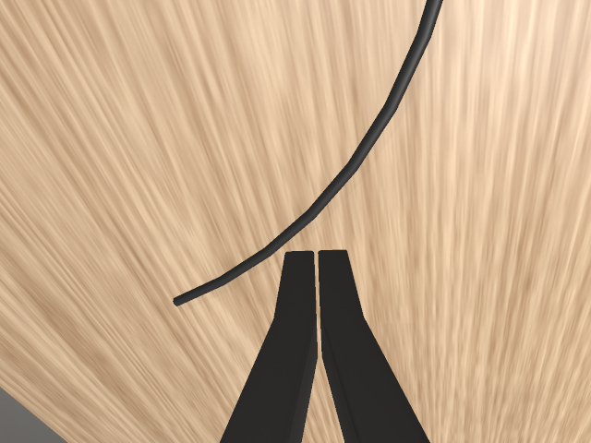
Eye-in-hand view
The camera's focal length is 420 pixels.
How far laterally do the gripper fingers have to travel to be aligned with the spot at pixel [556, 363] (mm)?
140 mm right, approximately.
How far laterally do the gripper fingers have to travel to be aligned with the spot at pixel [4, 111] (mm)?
112 mm left, approximately.
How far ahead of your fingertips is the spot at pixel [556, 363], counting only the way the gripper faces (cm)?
Approx. 4.9 cm.
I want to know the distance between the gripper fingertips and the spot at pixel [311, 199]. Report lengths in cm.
About 5.7 cm from the spot at pixel [311, 199].
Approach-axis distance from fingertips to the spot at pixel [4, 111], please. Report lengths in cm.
5.9 cm more.
